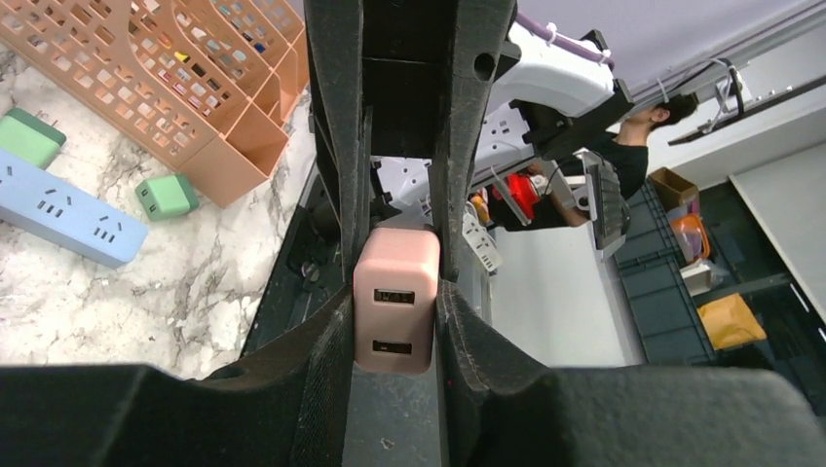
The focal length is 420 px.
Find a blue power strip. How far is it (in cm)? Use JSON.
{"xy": [53, 209], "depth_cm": 34.6}
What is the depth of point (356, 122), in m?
0.150
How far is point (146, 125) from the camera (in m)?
0.443
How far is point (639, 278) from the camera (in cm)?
244.2
